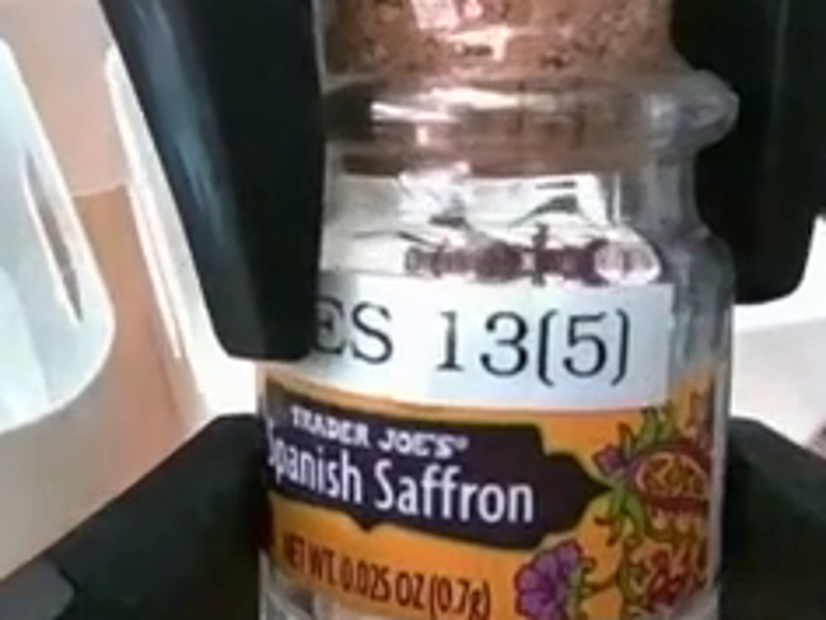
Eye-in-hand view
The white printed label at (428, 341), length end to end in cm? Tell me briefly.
It's about 2.5 cm long.

